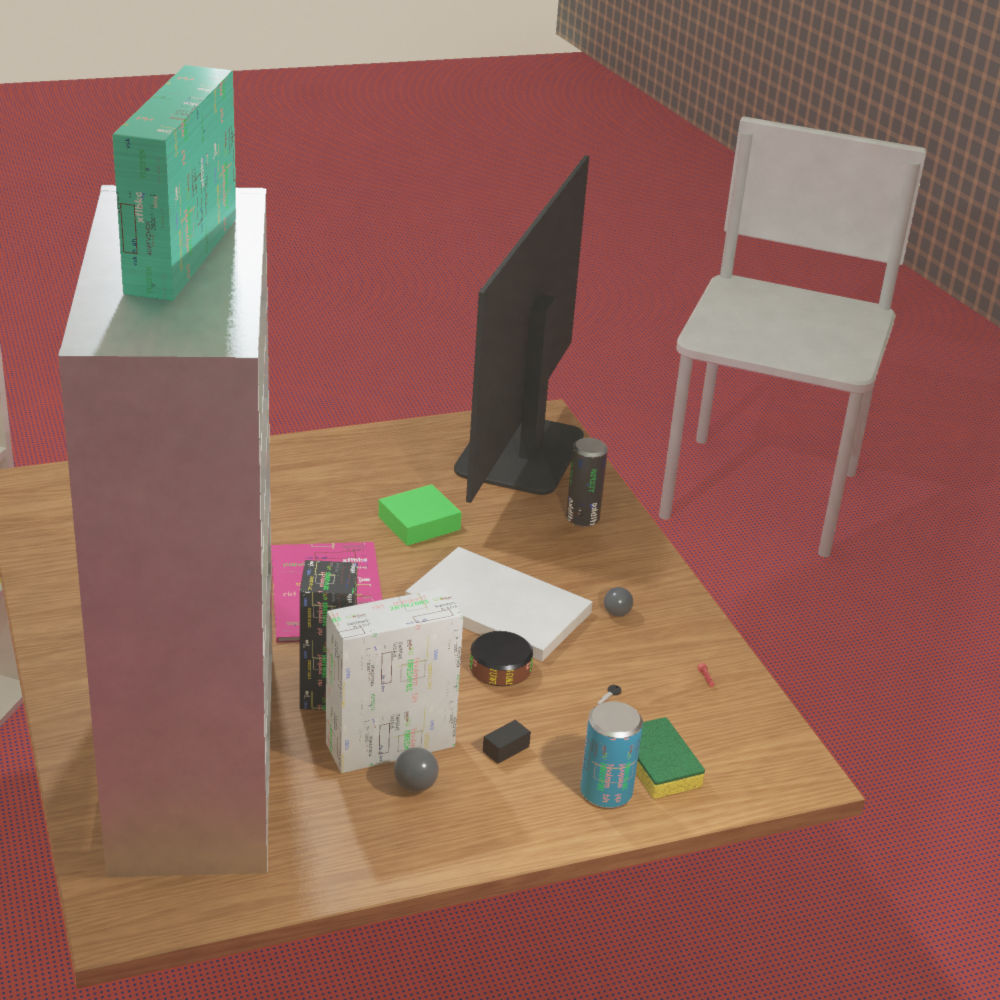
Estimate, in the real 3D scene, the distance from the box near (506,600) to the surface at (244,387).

Straight line: 0.87 meters.

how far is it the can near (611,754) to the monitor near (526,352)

Roughly 0.82 meters.

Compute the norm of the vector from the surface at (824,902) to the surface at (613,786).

That's roughly 1.07 meters.

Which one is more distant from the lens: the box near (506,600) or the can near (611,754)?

The box is the more distant one.

